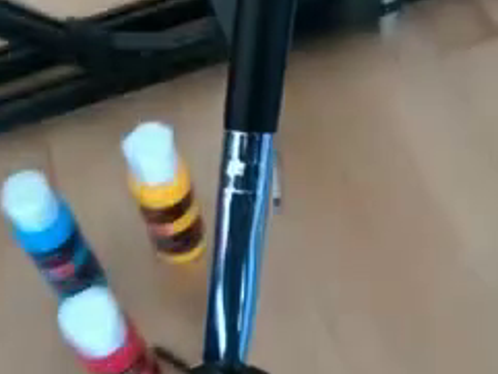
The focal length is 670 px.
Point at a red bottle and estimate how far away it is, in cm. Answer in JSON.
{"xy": [102, 337], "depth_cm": 30.8}
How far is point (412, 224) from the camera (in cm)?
40.6
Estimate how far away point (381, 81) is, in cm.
46.4
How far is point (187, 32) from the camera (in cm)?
49.5
